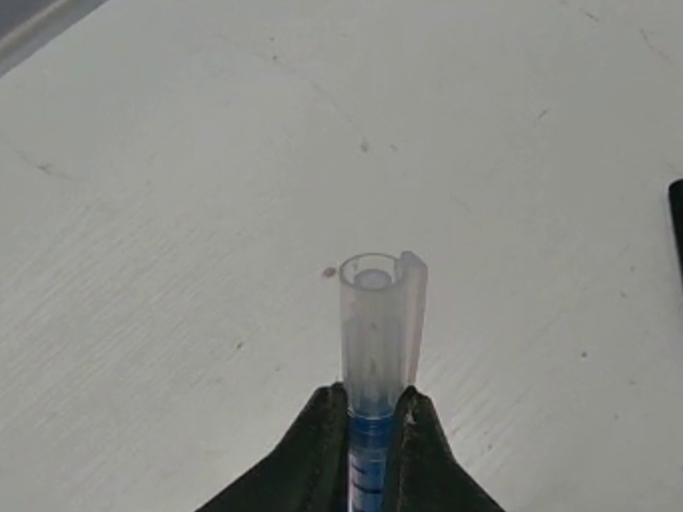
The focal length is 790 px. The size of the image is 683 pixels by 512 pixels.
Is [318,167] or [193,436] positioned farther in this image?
[318,167]

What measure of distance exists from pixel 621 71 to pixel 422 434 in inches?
14.57

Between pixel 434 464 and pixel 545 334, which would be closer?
pixel 434 464

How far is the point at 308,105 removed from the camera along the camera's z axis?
434mm

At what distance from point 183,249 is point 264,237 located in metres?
0.040

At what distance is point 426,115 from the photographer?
42.7 cm

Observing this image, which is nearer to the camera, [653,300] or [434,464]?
[434,464]

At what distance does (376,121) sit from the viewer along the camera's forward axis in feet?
1.400

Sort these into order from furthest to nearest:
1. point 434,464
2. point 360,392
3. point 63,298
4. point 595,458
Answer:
point 63,298, point 595,458, point 360,392, point 434,464

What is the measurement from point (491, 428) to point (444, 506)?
27.2cm

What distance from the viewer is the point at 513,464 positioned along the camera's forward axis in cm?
34.0

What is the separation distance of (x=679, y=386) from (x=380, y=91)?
0.716 ft

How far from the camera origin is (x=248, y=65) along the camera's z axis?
44.9cm

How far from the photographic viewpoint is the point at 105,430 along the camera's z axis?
0.361m

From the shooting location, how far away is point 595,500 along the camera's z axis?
330mm

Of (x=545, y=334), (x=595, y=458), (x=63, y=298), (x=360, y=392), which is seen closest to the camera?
(x=360, y=392)

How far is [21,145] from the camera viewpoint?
0.435 metres

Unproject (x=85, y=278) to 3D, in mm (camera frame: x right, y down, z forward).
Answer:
(-125, 12, 397)

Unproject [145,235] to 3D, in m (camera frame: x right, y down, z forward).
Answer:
(-0.097, -0.009, 0.405)

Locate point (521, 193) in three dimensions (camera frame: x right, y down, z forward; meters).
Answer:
(0.092, -0.031, 0.401)

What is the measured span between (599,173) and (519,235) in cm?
5.7

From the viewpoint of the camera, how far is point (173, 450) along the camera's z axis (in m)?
0.354

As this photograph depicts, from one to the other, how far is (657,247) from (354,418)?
290mm
